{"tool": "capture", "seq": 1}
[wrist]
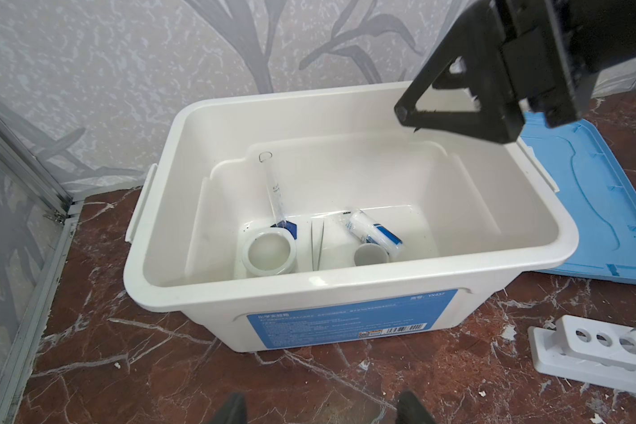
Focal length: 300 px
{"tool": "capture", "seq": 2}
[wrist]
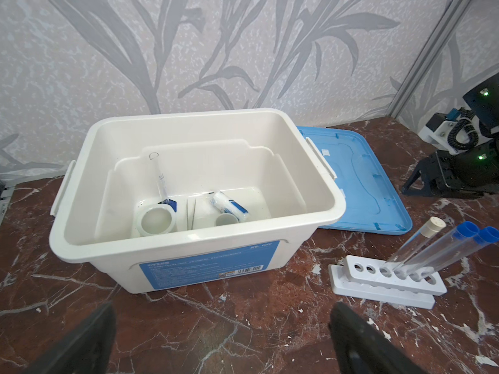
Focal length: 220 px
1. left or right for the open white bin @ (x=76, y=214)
Left, judging by the image.
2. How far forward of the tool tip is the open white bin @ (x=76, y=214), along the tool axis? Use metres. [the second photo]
0.148m ahead.
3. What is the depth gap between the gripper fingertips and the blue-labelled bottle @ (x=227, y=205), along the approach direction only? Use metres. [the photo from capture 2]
Roughly 0.311m.
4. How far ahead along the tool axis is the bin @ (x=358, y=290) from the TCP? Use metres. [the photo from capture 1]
That'd be 0.110m.
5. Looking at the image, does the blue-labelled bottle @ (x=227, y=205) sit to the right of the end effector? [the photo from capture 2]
yes
